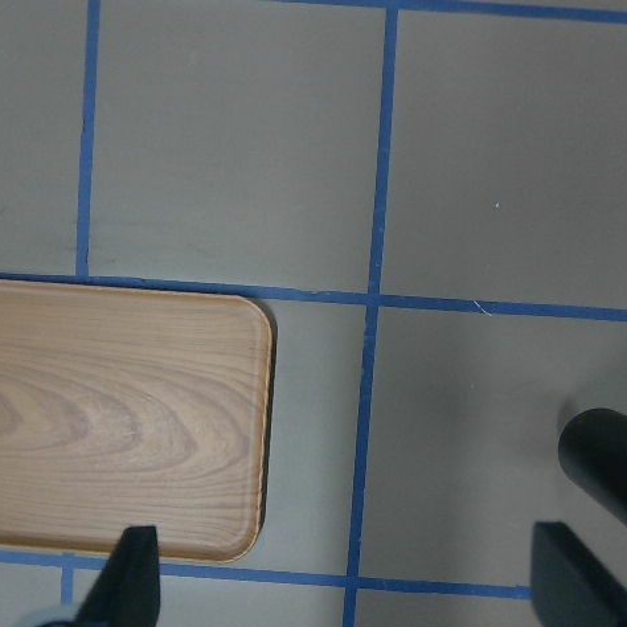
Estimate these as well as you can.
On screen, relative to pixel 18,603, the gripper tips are higher.
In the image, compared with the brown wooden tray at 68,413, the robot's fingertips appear lower.
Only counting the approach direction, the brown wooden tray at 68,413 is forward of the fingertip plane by 35.0 cm.
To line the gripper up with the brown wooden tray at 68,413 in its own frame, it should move 20.5 cm to the left and 6.2 cm down.
